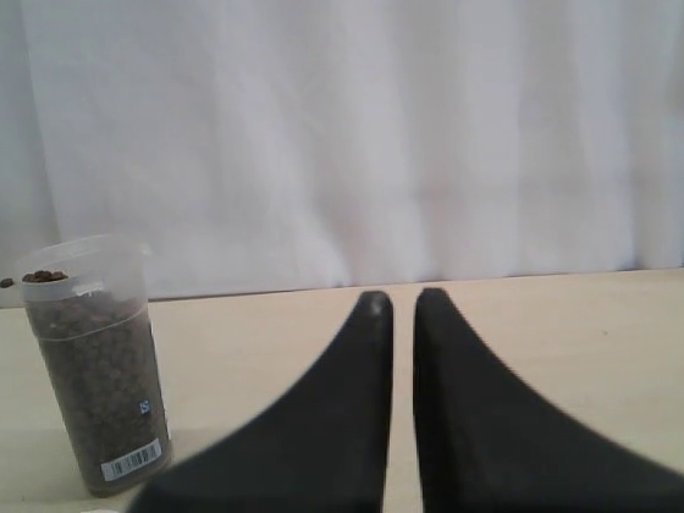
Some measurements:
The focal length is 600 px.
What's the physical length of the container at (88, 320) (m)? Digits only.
0.179

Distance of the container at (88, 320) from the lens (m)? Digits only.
0.391

